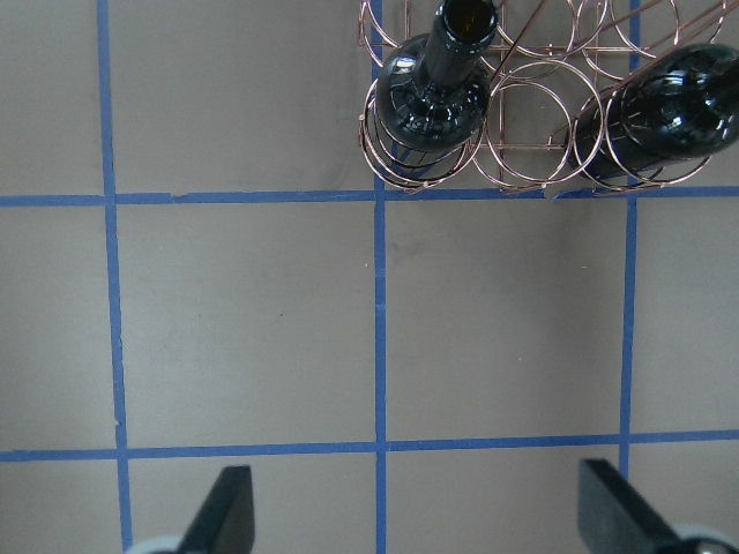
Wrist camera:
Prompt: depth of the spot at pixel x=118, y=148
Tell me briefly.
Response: From the lens, the spot at pixel x=118, y=148 is about 48.0 cm away.

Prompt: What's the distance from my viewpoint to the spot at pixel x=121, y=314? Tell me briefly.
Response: The spot at pixel x=121, y=314 appears at a camera distance of 49.3 cm.

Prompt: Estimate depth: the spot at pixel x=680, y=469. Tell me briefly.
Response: The range from the camera to the spot at pixel x=680, y=469 is 52.7 cm.

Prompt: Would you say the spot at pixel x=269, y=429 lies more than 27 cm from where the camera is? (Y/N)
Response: Y

